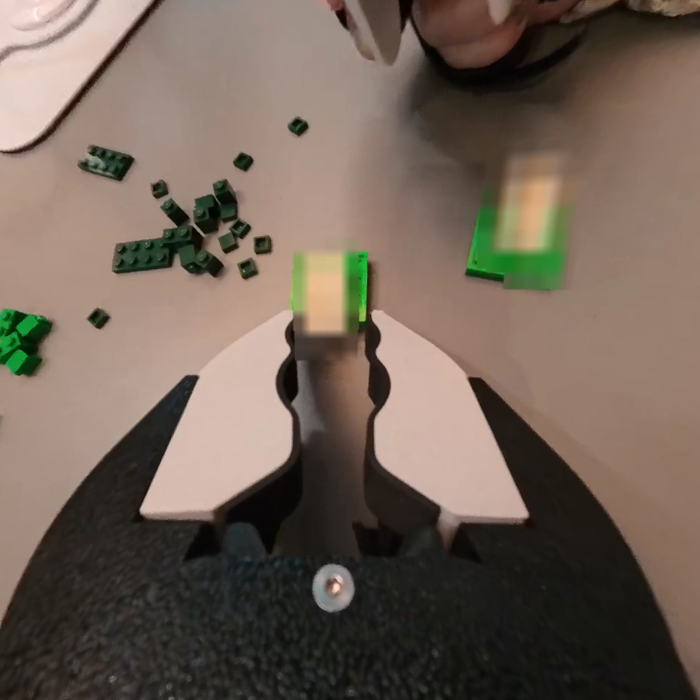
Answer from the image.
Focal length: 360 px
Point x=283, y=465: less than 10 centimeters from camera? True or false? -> True.
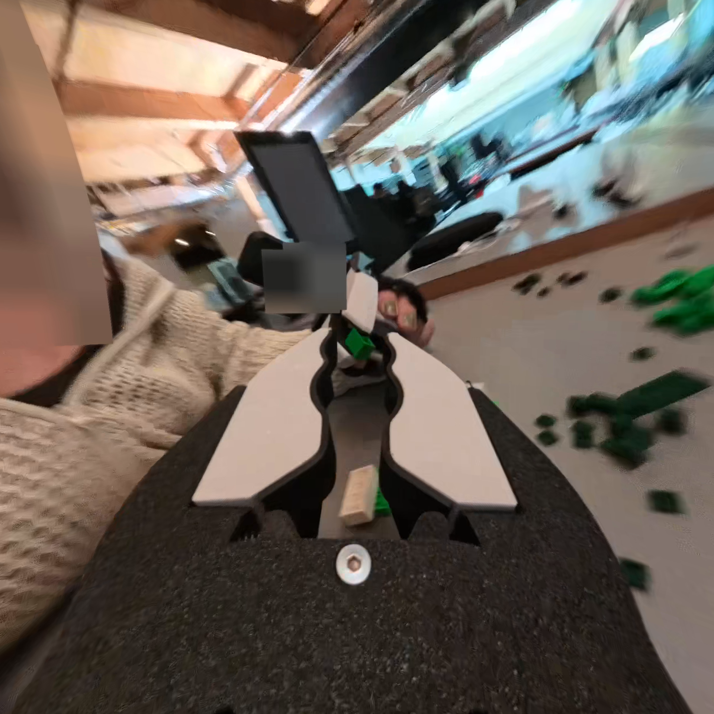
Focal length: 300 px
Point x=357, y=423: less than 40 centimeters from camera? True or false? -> True.
